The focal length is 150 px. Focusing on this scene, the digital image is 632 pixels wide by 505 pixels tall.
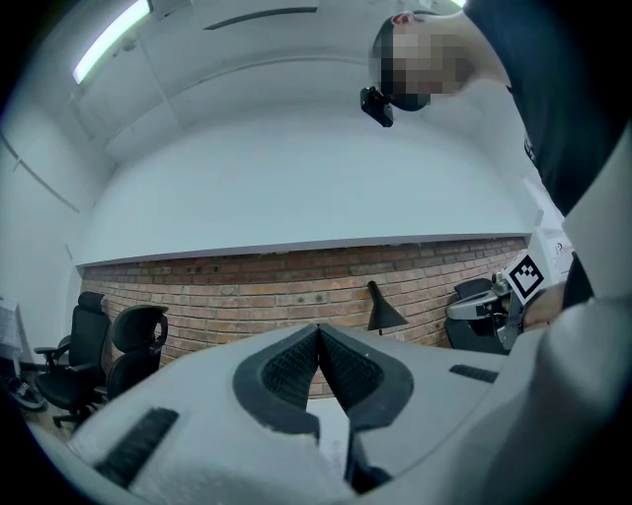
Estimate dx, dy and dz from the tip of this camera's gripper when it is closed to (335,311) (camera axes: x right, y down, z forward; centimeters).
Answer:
(7.5, 21.1, 54.0)

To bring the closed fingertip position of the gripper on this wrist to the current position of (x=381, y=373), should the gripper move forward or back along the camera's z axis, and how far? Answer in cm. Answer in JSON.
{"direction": "back", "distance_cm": 5.8}

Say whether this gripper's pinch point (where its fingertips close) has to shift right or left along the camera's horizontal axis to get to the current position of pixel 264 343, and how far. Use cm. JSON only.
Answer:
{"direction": "left", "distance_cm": 4.0}

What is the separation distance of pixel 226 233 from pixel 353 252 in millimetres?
621

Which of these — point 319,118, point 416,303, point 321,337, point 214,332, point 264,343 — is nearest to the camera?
point 264,343

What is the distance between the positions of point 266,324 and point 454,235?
1.114m

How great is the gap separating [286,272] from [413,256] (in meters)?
0.694

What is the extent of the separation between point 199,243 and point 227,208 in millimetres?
217

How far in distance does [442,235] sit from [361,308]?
594 millimetres

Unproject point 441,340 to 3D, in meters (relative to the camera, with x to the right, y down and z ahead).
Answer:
(0.666, 0.469, 0.587)

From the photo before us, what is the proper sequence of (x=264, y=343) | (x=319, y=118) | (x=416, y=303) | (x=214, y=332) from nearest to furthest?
(x=264, y=343) → (x=214, y=332) → (x=416, y=303) → (x=319, y=118)

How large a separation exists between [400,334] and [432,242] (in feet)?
1.938

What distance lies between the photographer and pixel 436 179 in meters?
0.808

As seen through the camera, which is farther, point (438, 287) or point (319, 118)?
point (319, 118)

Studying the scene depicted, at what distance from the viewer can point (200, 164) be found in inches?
31.74

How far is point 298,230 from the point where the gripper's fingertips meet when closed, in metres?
0.550

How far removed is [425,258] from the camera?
0.752 meters

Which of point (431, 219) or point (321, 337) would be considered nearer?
point (321, 337)

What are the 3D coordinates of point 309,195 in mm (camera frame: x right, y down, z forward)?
(-37, -284, 703)

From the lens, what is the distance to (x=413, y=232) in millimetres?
650

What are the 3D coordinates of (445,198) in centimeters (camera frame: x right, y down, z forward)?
(82.8, -35.3, 75.0)

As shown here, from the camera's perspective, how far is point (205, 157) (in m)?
0.834

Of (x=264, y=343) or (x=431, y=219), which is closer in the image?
(x=264, y=343)

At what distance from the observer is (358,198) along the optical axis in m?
0.708

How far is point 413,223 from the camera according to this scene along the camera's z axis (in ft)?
2.195

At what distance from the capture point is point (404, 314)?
64.6 centimetres

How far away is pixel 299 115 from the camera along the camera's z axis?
3.444ft
